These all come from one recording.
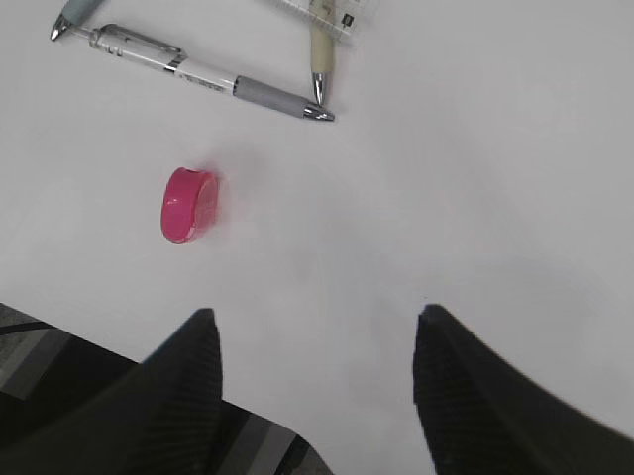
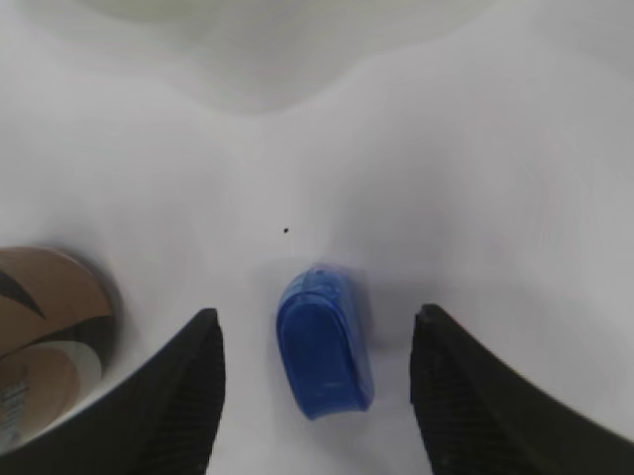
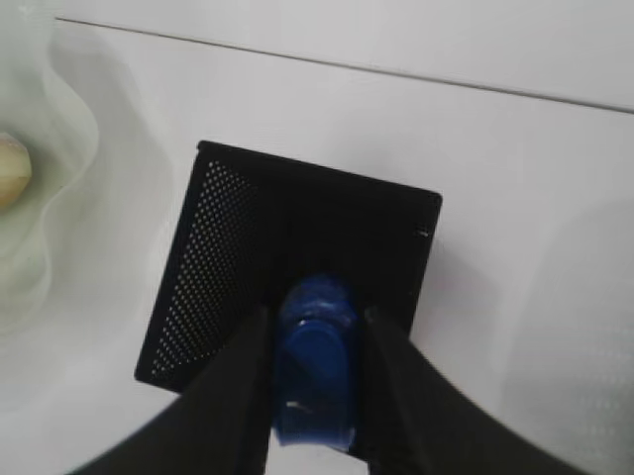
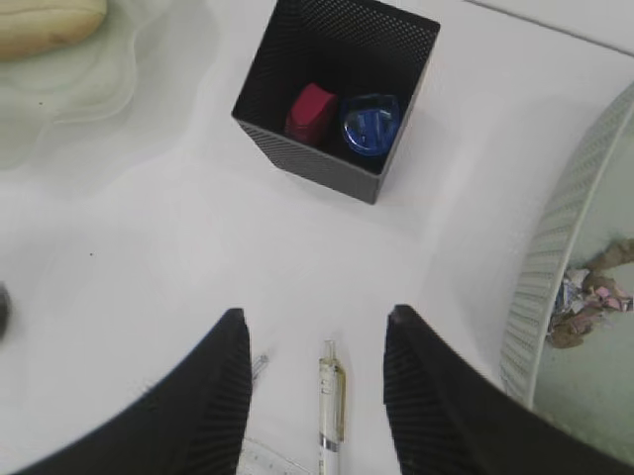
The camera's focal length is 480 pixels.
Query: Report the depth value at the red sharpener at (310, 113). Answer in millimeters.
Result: Around 278 millimetres.
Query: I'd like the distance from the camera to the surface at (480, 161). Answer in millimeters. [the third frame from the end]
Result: Around 147 millimetres.
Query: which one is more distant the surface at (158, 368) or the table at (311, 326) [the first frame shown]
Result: The farther one is the table at (311, 326).
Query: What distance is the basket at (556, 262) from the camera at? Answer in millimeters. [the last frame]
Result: 221 millimetres.
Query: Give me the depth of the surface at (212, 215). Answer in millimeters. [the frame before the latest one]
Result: Depth: 158 millimetres.
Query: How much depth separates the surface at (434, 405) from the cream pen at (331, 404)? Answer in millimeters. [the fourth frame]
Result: It's 220 millimetres deeper.
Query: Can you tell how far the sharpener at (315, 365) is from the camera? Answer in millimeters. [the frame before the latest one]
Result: The sharpener at (315, 365) sits about 103 millimetres away.
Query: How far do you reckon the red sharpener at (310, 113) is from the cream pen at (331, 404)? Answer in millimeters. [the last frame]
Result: Straight line: 176 millimetres.
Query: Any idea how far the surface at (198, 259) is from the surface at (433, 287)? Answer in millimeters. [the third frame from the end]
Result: My estimate is 77 millimetres.
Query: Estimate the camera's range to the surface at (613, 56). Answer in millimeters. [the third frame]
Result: Its depth is about 235 millimetres.
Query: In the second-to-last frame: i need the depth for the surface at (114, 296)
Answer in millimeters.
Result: About 262 millimetres.
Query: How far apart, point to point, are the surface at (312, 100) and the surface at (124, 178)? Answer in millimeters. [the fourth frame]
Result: It's about 143 millimetres.
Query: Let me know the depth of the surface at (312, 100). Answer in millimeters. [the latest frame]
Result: About 280 millimetres.
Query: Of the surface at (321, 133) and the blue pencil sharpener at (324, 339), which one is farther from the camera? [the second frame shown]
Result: The surface at (321, 133) lies farther out.
